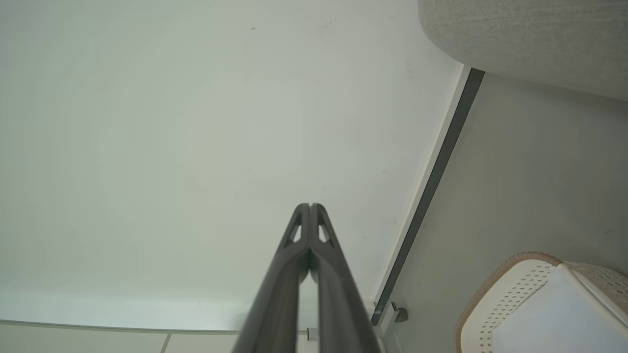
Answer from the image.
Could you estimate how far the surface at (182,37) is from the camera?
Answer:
21 inches
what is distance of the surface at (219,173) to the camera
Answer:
29 inches
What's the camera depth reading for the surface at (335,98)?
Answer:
25 inches
